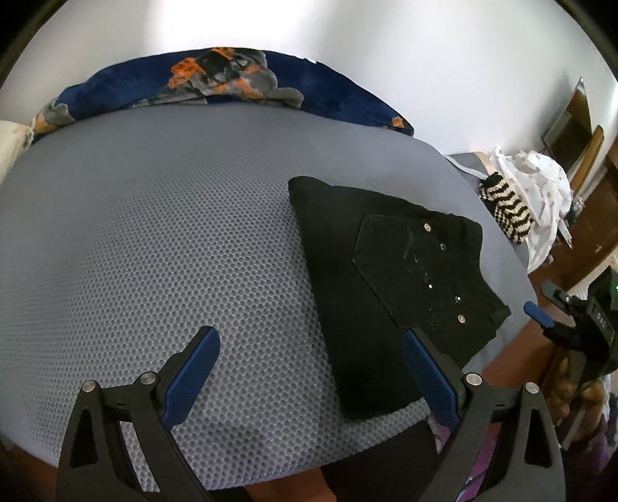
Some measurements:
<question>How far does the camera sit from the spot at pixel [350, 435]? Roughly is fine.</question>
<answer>15 cm</answer>
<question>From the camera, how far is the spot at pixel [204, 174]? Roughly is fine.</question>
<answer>26 cm</answer>
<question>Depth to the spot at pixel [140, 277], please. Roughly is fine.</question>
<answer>17 cm</answer>
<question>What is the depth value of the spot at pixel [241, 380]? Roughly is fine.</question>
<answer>15 cm</answer>
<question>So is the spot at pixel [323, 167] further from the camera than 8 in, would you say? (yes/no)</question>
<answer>yes</answer>
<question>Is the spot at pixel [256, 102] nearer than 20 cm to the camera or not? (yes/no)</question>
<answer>no</answer>
